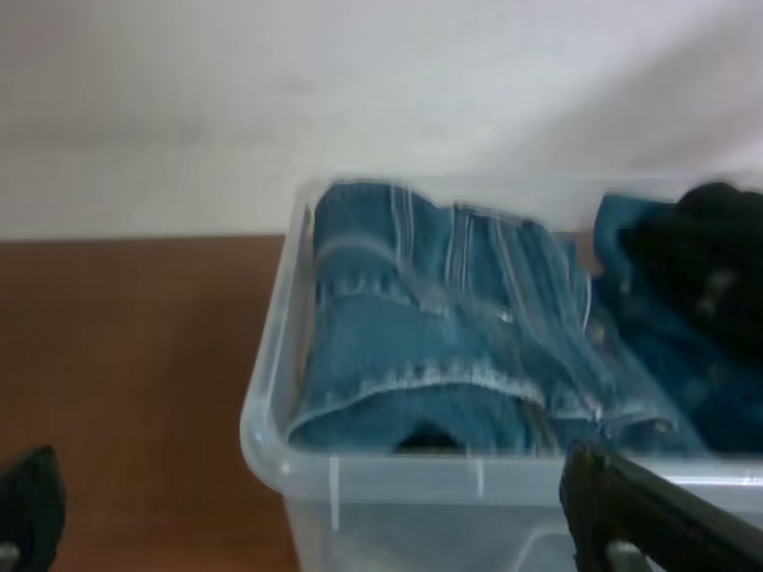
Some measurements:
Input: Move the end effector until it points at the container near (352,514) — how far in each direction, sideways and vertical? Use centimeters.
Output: right: 1.3cm, down: 8.3cm
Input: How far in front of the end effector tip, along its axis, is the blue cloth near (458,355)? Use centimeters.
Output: 10.1cm
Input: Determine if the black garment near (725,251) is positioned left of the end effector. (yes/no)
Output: no
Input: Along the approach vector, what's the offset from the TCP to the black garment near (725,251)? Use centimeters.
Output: 20.7cm
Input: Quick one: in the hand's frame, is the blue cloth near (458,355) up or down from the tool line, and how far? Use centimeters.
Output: down: 4.1cm
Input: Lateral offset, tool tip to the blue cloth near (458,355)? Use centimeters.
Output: right: 5.6cm
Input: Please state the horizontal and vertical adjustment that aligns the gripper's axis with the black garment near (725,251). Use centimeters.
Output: right: 23.8cm, down: 4.0cm
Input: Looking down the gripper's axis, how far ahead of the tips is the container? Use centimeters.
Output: 6.0cm
